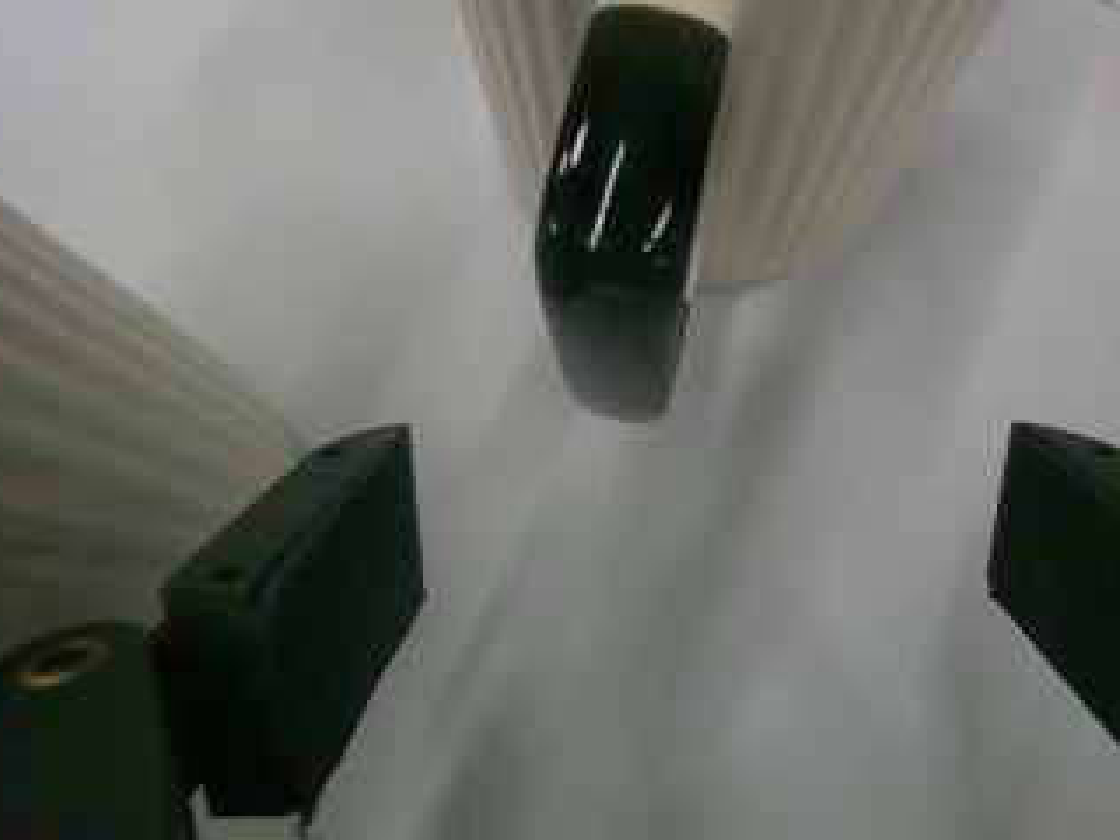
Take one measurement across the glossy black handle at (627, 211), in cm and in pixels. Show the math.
True span ≈ 1.5 cm
Opposite edges: (543, 198), (695, 222)
Apparent span = √((695 - 543)² + (222 - 198)²) = 154 px
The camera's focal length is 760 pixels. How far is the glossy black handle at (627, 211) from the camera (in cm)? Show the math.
Distance from the camera = focal length × true span / apparent span = 760 × 1.5 / 154 = 7.4 cm
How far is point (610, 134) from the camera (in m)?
0.07
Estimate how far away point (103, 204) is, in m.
0.16
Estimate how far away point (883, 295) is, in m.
0.15
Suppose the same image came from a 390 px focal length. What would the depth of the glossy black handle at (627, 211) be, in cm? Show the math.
Distance from the camera = focal length × true span / apparent span = 390 × 1.5 / 154 = 3.8 cm
